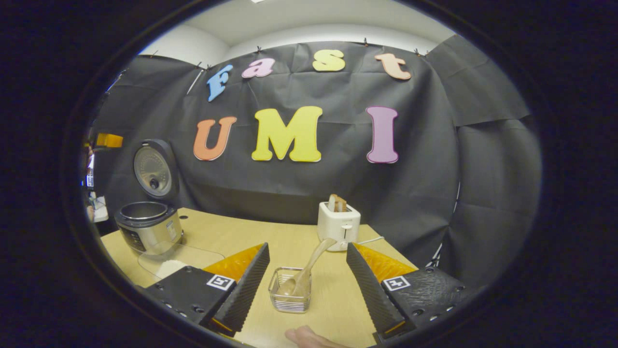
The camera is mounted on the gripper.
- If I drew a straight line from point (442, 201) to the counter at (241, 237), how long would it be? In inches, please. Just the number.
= 38
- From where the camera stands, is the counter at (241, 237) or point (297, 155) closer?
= counter at (241, 237)
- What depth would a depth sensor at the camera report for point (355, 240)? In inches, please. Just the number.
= 20
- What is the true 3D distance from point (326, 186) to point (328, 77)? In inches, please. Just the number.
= 27
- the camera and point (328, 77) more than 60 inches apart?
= no
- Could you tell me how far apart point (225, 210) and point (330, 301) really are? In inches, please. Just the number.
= 31
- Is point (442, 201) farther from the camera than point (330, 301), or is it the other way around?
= point (442, 201)
